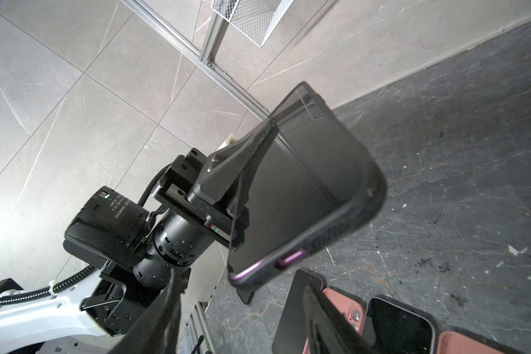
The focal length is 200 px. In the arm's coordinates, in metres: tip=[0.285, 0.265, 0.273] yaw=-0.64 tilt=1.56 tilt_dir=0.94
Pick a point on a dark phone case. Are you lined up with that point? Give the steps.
Dark phone case: at (291, 336)
Spot straight below the gripper: below the picture
Error right in the picture ≈ -0.180 m
Error up in the picture ≈ 0.126 m
Picture right, in the arm's axes = (cos(yaw), sin(yaw)) = (cos(-0.64), sin(-0.64)) = (0.802, -0.597)
Picture up, in the arm's axes = (-sin(yaw), cos(yaw)) = (0.597, 0.802)
Move = error right × picture right + error up × picture up = -0.180 × (0.802, -0.597) + 0.126 × (0.597, 0.802) = (-0.069, 0.209) m
New position = tip + move = (0.285, 0.265) + (-0.069, 0.209) = (0.216, 0.474) m
Distance to move = √((-0.069)² + 0.209²) = 0.220 m
Lined up (within 0.02 m)? 0.220 ≥ 0.02, so no
